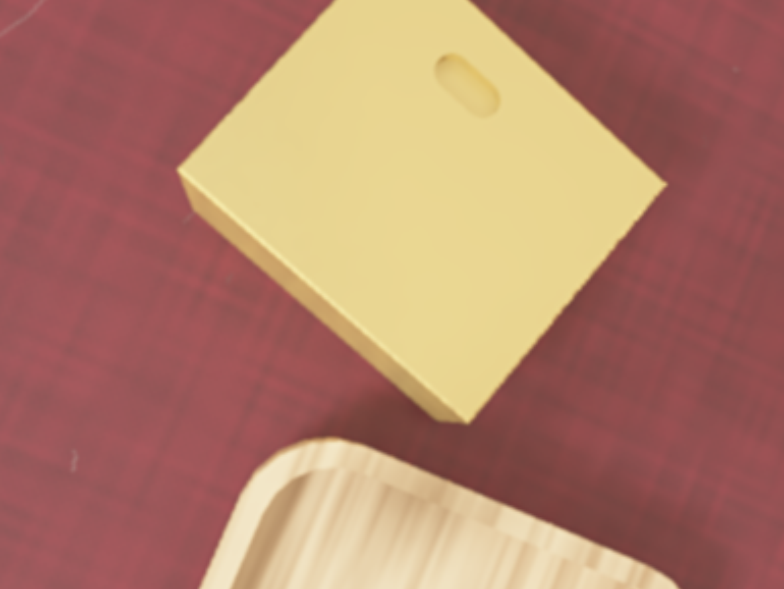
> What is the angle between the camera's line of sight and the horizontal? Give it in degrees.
79
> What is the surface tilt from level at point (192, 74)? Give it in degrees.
0
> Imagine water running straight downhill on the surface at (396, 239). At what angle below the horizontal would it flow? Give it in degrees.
0
